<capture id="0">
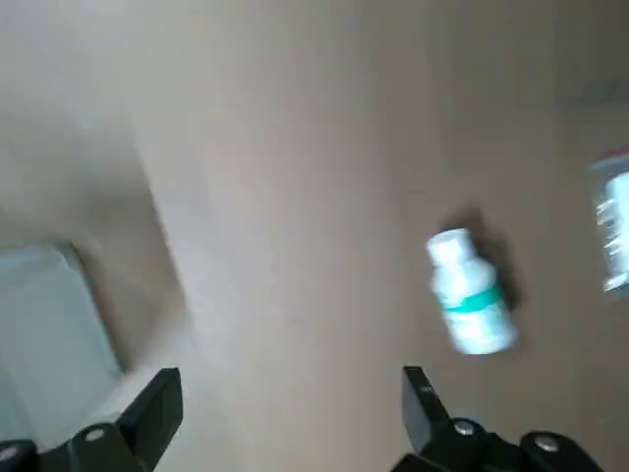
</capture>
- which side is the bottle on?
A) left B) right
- B) right
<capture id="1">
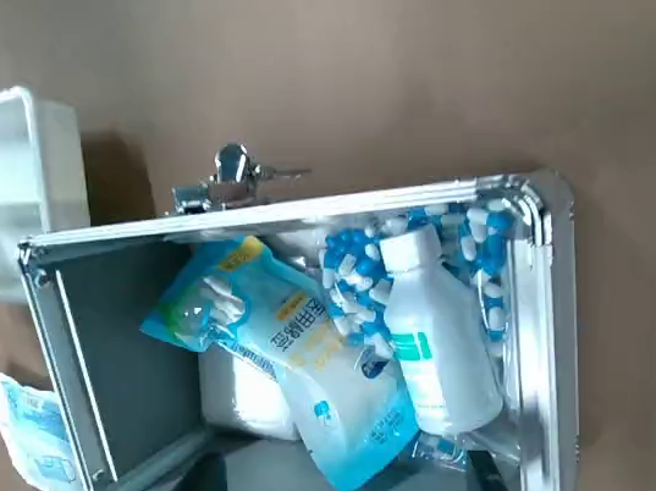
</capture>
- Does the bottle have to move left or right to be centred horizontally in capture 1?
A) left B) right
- A) left
